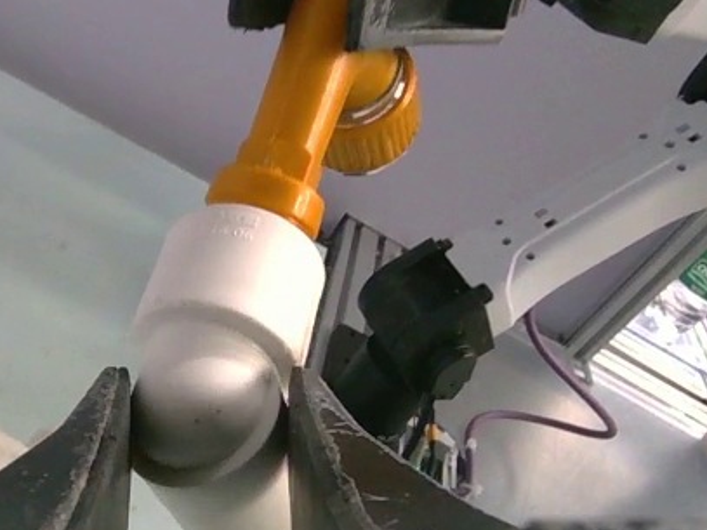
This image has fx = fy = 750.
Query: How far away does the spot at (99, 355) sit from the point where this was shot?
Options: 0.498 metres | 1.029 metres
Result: 0.498 metres
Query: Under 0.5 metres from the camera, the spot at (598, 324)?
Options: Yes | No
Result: No
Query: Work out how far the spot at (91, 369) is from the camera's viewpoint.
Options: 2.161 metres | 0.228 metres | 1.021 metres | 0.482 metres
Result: 0.482 metres
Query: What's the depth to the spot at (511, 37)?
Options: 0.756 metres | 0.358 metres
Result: 0.756 metres
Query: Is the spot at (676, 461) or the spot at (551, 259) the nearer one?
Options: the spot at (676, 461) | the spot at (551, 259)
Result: the spot at (551, 259)
